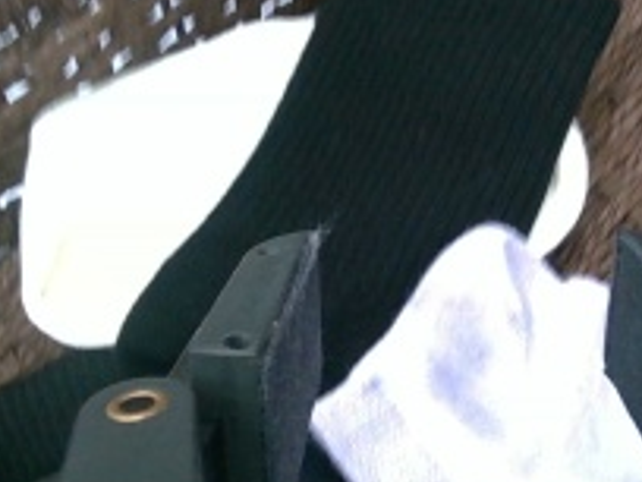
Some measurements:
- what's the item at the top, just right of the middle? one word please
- sock
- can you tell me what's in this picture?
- a close-up of a long black ribbed sock lying over a smooth white object, with a crumpled white cloth item and dark gripper jaws in front, on a brown textured surface.
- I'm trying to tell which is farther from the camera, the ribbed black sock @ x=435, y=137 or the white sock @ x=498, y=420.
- The ribbed black sock
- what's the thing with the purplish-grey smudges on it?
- it's a crumpled piece of white knit fabric, probably a sock.
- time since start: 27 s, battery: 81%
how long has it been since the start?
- it's been 27 seconds since the start.
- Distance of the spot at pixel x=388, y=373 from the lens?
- Around 5.1 inches
